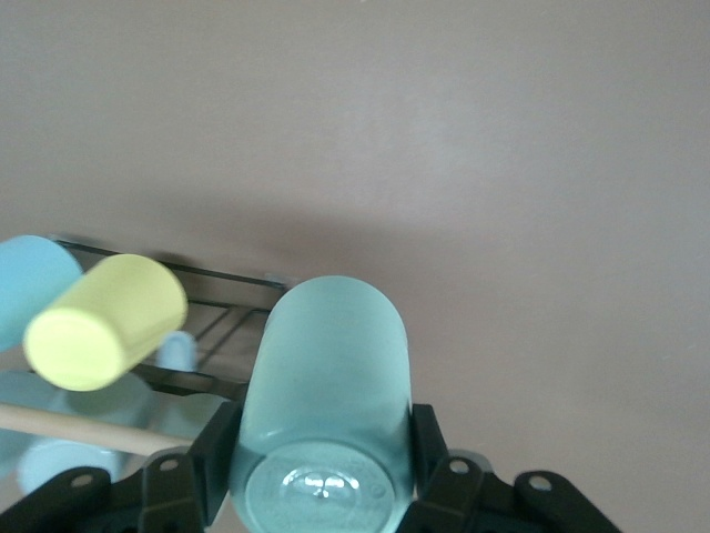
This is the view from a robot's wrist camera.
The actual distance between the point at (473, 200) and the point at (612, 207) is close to 13 centimeters.
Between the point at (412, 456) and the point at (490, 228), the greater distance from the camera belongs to the point at (490, 228).
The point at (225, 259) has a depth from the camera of 40 centimeters.
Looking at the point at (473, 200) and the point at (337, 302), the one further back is the point at (473, 200).
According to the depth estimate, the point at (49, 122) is 38 centimeters from the camera.
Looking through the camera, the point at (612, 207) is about 39 centimeters away.
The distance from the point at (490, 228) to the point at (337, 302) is 26 centimeters.
